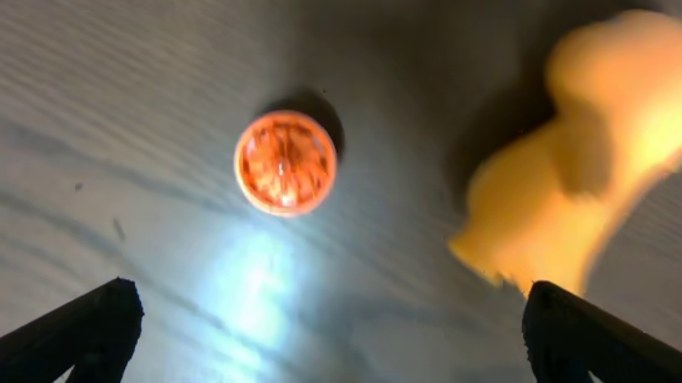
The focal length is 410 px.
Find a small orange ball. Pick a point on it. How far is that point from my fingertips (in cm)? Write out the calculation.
Where the fingertips would meet: at (323, 302), depth ≈ 9.5 cm
Small orange ball: at (287, 160), depth ≈ 20.2 cm
Forward = object depth - fingertip depth = 20.2 - 9.5 = 10.7 cm
Right of the fingertips ≈ -1.9 cm
Down from the fingertips ≈ -3.2 cm
Distance = √(forward² + right² + down²) = √(10.7² + (-1.9)² + (-3.2)²) = 11.3 cm
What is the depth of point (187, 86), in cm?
22.2
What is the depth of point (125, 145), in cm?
22.7
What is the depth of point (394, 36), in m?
0.216
